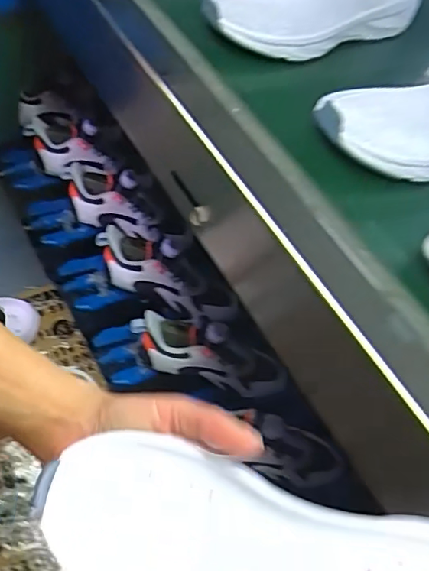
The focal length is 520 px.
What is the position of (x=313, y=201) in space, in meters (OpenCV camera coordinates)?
(0.065, -0.056, 0.415)

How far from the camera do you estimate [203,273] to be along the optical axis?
31.19 inches

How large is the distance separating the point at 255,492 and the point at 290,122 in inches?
12.51

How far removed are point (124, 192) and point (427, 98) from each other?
0.451 metres

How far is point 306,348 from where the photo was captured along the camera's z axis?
0.769m

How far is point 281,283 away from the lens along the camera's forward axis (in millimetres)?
755

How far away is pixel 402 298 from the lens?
0.385m

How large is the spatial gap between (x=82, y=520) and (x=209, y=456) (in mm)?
69

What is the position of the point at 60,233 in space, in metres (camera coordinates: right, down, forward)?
(-0.260, -0.082, 0.851)

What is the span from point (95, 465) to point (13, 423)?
84 mm

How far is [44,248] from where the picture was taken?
848mm

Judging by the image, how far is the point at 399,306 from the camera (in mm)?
387

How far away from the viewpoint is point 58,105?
3.114 ft

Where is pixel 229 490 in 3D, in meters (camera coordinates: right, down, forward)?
(0.005, 0.100, 0.250)

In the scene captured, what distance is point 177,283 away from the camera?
0.779 m

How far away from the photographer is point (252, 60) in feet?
1.674

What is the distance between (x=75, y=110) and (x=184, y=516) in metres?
0.856

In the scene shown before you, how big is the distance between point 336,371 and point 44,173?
58.7cm
